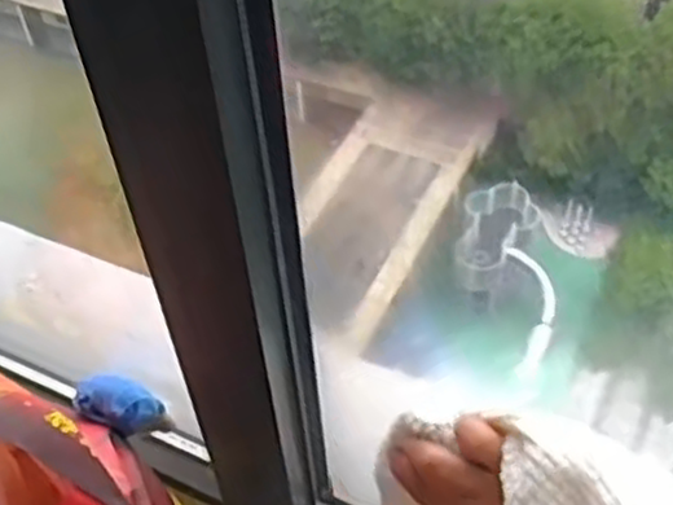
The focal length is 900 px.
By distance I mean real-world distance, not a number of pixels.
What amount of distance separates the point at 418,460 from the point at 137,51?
26.3 centimetres

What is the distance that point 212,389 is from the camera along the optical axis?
589 millimetres

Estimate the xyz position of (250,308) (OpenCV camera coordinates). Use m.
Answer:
(-0.046, 0.030, 0.480)

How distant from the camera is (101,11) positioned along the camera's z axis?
36.4cm

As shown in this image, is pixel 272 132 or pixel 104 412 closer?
pixel 272 132

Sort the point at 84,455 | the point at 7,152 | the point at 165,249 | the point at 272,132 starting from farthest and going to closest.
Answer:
the point at 7,152 → the point at 84,455 → the point at 165,249 → the point at 272,132

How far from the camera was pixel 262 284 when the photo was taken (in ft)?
1.572

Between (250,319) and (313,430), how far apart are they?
180 millimetres

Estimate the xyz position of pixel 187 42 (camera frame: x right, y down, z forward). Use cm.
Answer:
(-5.9, -8.2, 35.1)

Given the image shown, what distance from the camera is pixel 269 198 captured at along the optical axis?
1.470ft

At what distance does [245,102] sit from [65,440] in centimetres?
29.5

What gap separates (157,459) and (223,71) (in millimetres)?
460

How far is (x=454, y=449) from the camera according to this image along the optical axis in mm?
482

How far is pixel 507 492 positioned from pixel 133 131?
24.7 cm

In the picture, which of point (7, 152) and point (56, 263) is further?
point (7, 152)

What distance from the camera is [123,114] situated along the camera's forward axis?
41.3cm

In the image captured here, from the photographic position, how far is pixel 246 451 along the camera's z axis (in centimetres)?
62.6

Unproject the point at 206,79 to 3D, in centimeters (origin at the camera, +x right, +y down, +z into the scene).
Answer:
(-5.3, -7.0, 36.4)

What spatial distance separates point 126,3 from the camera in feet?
1.153

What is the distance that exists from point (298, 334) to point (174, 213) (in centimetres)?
13.6

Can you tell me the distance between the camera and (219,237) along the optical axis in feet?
1.452

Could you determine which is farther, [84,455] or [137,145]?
[84,455]

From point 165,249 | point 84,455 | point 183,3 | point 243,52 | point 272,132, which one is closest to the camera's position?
point 183,3
